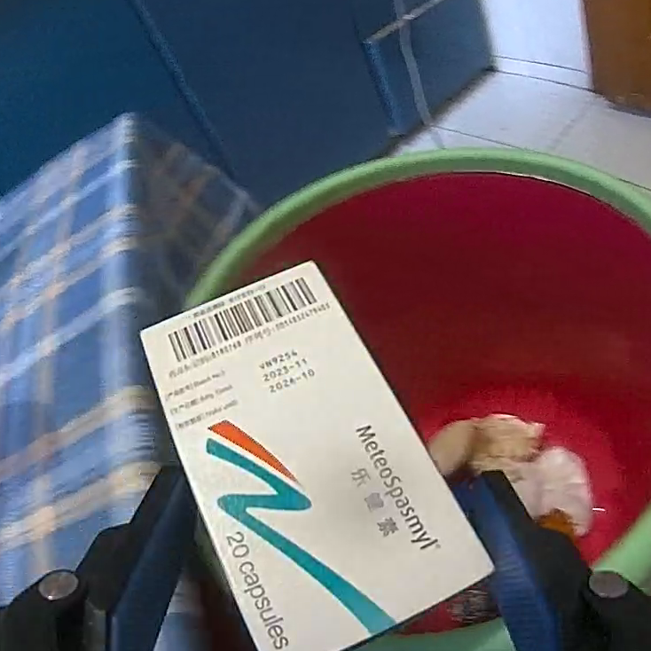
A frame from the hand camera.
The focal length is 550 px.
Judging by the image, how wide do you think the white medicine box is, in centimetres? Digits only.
5
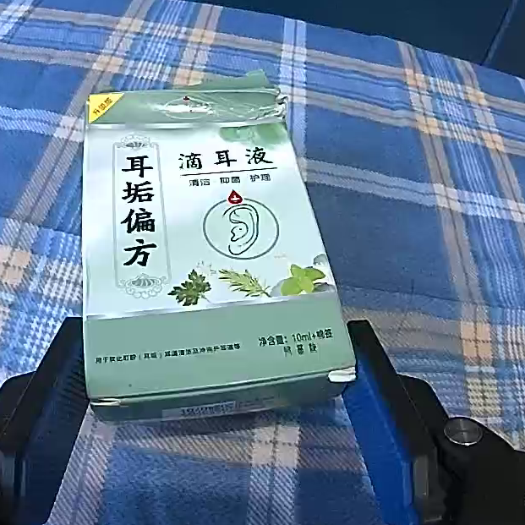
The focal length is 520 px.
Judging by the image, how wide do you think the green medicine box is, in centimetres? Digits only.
5
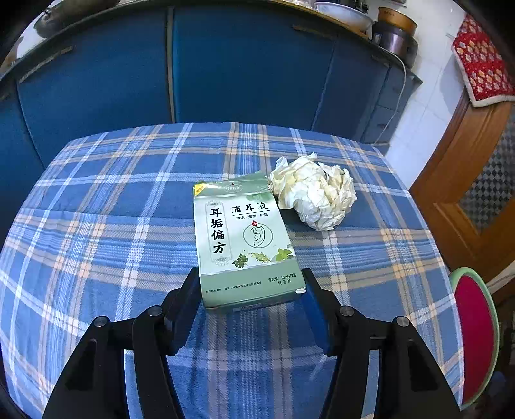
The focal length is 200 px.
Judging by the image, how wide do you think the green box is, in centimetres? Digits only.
6
